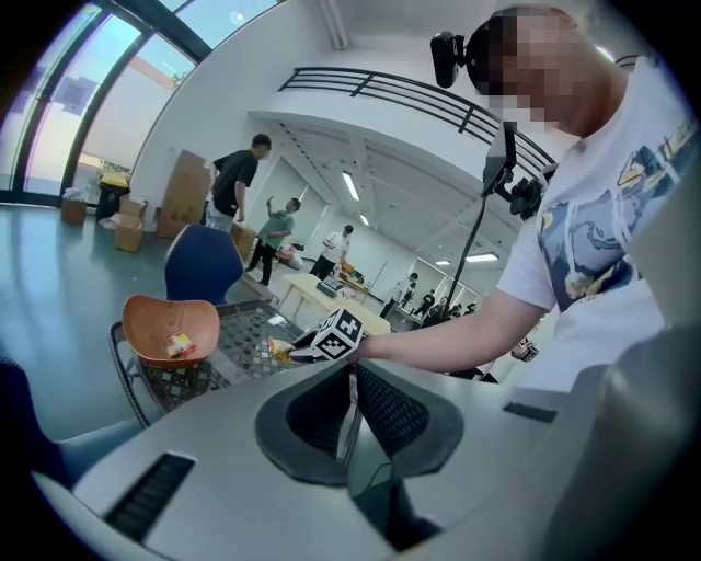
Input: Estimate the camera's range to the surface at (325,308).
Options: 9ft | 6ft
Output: 6ft
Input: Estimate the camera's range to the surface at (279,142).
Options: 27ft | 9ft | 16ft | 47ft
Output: 9ft
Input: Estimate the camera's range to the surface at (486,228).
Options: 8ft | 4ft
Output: 8ft
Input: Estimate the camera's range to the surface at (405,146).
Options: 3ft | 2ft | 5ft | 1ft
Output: 5ft
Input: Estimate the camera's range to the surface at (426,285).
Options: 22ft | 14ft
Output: 14ft
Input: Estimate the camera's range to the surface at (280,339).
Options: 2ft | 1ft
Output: 2ft
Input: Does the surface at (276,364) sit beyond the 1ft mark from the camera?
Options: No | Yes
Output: Yes
